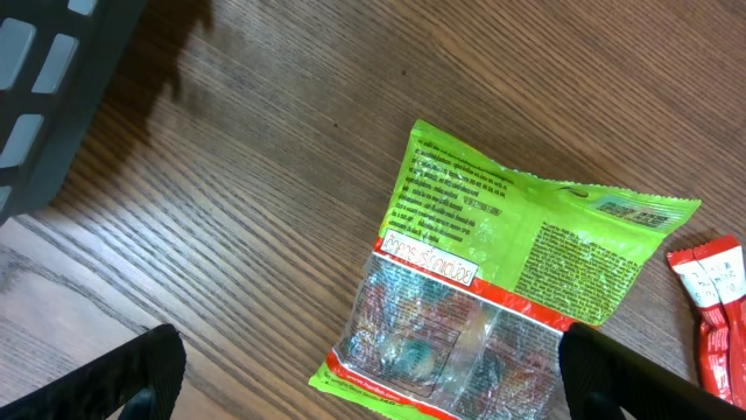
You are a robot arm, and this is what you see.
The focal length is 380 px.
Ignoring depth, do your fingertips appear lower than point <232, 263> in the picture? Yes.
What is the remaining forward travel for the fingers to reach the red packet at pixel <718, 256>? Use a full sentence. To be level with the red packet at pixel <718, 256>, the gripper must still advance 10.1 cm.
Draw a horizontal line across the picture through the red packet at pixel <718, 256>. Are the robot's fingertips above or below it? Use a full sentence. In the picture, the robot's fingertips are below the red packet at pixel <718, 256>.
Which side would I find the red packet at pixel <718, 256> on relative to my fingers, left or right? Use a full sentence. Measured against the claw, the red packet at pixel <718, 256> lies right.
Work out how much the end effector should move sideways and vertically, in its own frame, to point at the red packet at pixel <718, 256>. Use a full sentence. To line the gripper up with the red packet at pixel <718, 256> in its own frame, it should move 18.7 cm to the right and 3.9 cm down.
